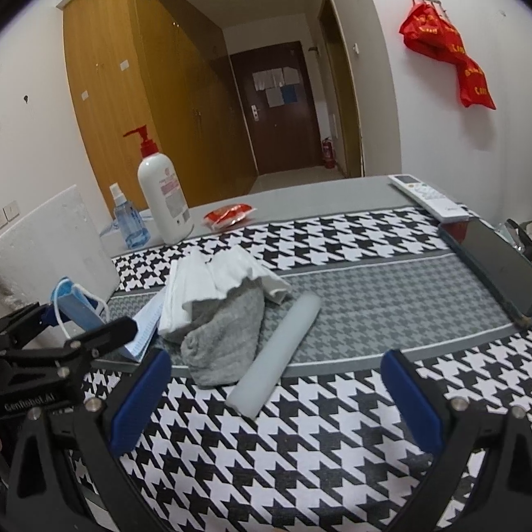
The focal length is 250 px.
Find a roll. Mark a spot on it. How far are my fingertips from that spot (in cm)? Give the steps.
Where the fingertips would meet: at (277, 347), depth ≈ 12.9 cm
Roll: at (275, 356), depth ≈ 16.2 cm
Ahead = object depth - fingertip depth = 16.2 - 12.9 = 3.3 cm
Right of the fingertips ≈ -0.1 cm
Down from the fingertips ≈ 1.6 cm
Straight-line distance = √(ahead² + right² + down²) = √(3.3² + (-0.1)² + 1.6²) = 3.7 cm
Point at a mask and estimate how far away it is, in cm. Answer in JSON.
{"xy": [74, 303], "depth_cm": 14.0}
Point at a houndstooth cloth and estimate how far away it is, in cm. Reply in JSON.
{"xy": [316, 471], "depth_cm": 10.4}
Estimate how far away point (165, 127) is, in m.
1.206
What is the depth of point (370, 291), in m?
0.206
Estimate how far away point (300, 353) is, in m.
0.173
